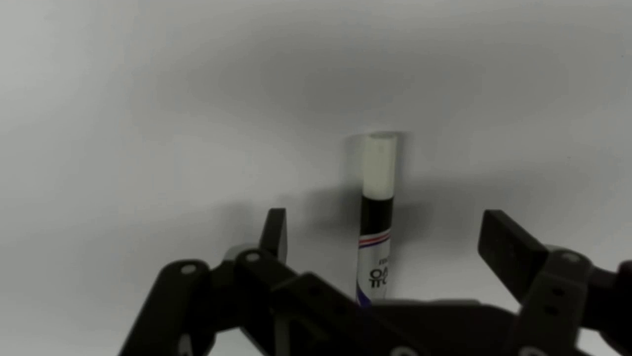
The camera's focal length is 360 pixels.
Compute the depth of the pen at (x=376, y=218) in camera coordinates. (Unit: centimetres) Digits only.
17.1
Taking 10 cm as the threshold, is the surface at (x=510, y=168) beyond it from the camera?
Yep.
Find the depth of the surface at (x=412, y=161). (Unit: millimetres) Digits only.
174
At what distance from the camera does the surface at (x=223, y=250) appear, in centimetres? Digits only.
18.7
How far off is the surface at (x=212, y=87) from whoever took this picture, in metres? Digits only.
0.159
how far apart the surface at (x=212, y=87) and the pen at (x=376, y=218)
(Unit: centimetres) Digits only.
9.5
